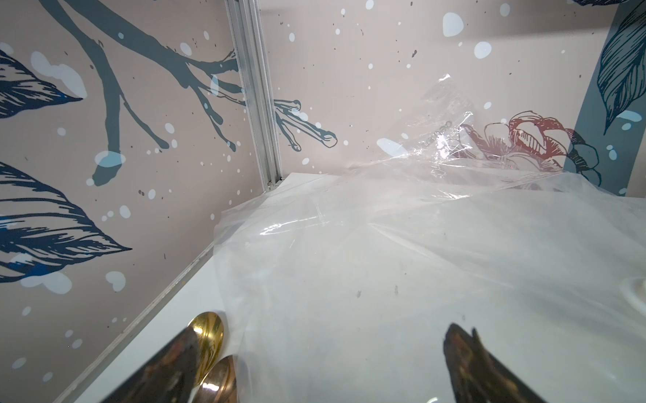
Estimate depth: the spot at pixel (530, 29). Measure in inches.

Roughly 14.4 in

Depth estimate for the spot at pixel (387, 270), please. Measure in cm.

Roughly 28.7 cm

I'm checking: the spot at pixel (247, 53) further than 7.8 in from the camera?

Yes

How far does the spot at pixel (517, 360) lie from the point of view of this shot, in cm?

Roughly 20.1 cm

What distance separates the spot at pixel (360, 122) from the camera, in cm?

Roughly 49.2 cm

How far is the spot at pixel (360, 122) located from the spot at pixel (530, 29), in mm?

Roughly 280 mm

